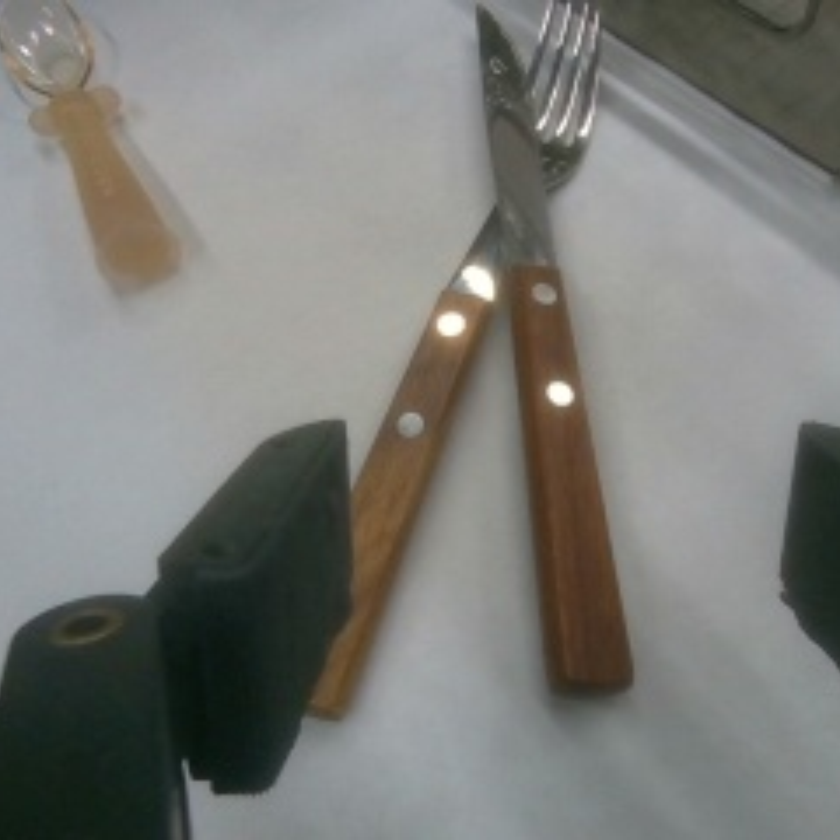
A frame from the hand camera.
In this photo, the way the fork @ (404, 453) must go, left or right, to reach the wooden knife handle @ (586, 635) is right.
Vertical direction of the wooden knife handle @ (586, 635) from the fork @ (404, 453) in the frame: down
